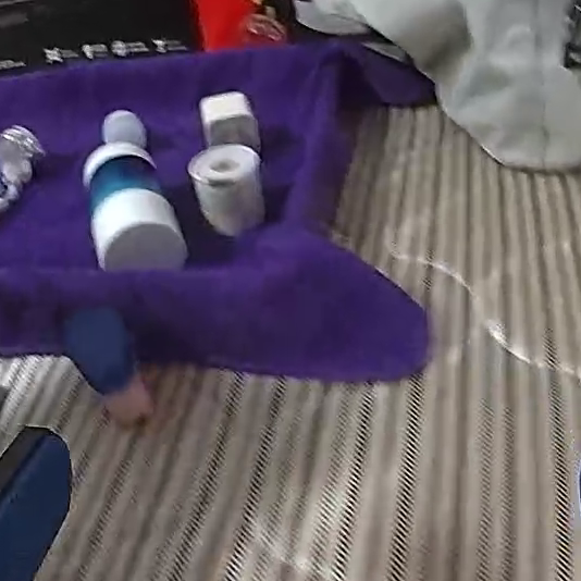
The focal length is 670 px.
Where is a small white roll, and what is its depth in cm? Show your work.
Position in the image: (225, 175)
Opposite edges: (217, 146), (245, 231)
Size in pixels = sqrt((245 - 217)**2 + (231 - 146)**2) = 89 px
Actual size ~ 4.1 cm
Distance from the camera = focal length * actual size / size in pixels = 670 * 4.1 / 89 = 30.9 cm
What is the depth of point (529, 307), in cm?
25.1
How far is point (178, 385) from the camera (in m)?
0.239
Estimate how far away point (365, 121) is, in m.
0.379
